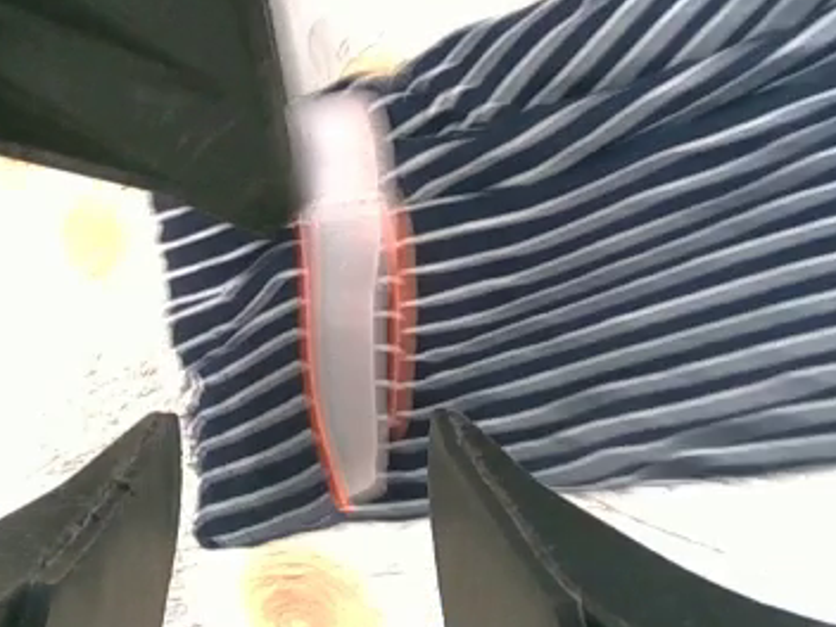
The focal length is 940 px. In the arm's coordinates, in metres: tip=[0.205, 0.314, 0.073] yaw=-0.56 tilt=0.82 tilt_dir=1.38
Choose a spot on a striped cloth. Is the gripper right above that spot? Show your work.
Striped cloth: pixel (735, 195)
Where the gripper would land: (361, 397)
Gap right in the picture ≈ 0.065 m
Gap up in the picture ≈ 0.038 m
Picture right, in the arm's axes = (cos(yaw), sin(yaw)) = (cos(-0.56), sin(-0.56)) = (0.847, -0.531)
Picture up, in the arm's axes = (-sin(yaw), cos(yaw)) = (0.531, 0.847)
Move = gap right × picture right + gap up × picture up = 0.065 × (0.847, -0.531) + 0.038 × (0.531, 0.847) = (0.075, -0.002) m
Target = tip + move = (0.205, 0.314) + (0.075, -0.002) = (0.280, 0.312) m
Length of the move = √(0.075² + (-0.002)²) = 0.075 m
Lined up (within 0.02 m)? 0.075 ≥ 0.02, so no
